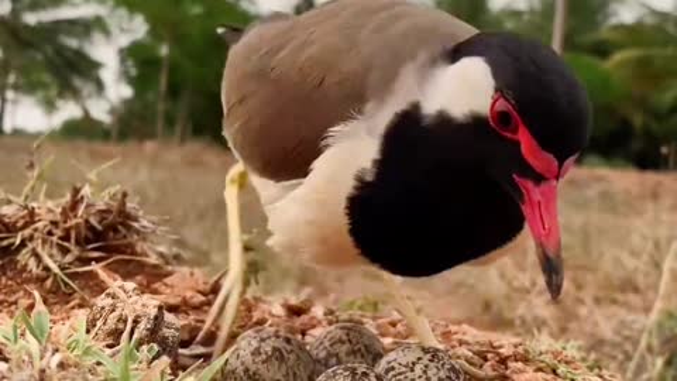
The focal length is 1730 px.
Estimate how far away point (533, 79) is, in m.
0.680
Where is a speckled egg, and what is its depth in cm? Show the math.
Position in the image: (346, 346)
Edges: (310, 349), (382, 345)
Span in the image = sqrt((382 - 310)**2 + (349 - 345)**2) = 72 px
Actual span ~ 3.2 cm
Distance from the camera = focal length * actual span / span in the image = 1730 * 3.2 / 72 = 76.9 cm
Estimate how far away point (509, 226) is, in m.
0.740
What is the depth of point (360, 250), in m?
0.755
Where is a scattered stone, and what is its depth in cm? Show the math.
Position in the image: (133, 313)
Edges: (92, 306), (178, 335)
Span in the image = sqrt((178 - 92)**2 + (335 - 306)**2) = 91 px
Actual span ~ 3.6 cm
Distance from the camera = focal length * actual span / span in the image = 1730 * 3.6 / 91 = 68.4 cm
